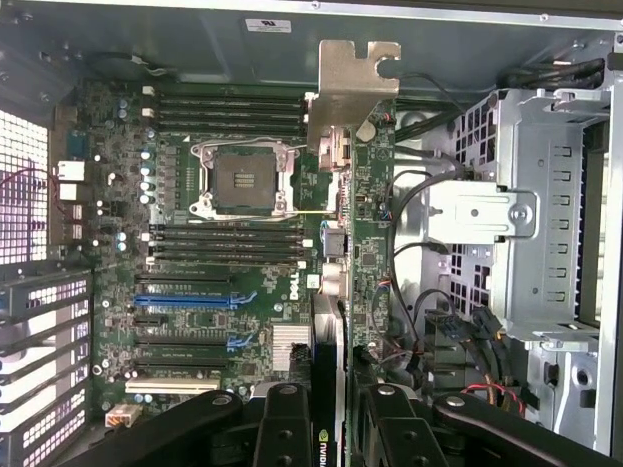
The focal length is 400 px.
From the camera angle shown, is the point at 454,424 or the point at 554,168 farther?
the point at 554,168

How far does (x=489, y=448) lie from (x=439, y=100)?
369mm

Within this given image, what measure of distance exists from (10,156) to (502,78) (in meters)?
0.399

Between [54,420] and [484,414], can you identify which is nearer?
[484,414]

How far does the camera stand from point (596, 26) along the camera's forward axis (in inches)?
9.70

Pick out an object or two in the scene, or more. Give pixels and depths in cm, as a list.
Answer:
- empty processor socket [242, 181]: 37.5 cm

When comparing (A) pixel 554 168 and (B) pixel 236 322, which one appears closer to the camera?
(A) pixel 554 168

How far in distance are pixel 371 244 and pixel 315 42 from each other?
18.6 cm

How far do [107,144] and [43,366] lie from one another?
202 mm

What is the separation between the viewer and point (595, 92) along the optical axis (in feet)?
0.839

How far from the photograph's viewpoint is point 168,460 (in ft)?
0.264

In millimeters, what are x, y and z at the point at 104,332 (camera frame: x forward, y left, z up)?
(376, 200, -96)

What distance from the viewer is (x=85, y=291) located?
0.361 m

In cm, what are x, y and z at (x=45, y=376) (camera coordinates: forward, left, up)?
(30.6, 21.0, -11.3)

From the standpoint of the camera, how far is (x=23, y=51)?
0.870 ft

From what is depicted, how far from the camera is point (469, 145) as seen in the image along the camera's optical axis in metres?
0.360

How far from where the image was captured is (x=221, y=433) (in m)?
0.091

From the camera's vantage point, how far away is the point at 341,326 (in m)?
0.139
